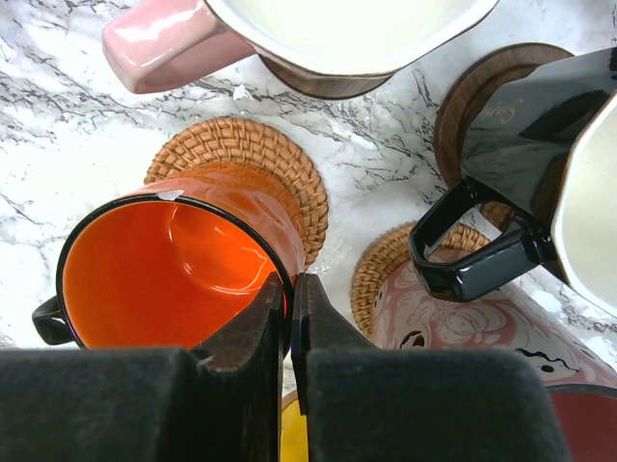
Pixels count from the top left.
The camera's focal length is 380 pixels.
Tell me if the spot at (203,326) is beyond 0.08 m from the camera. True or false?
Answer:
True.
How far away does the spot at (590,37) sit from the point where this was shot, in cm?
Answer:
19 cm.
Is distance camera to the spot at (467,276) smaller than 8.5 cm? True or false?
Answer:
False.
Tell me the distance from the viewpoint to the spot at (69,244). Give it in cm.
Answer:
13 cm.
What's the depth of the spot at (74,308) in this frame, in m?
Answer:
0.14 m.
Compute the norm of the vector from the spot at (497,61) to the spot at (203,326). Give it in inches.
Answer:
8 in.
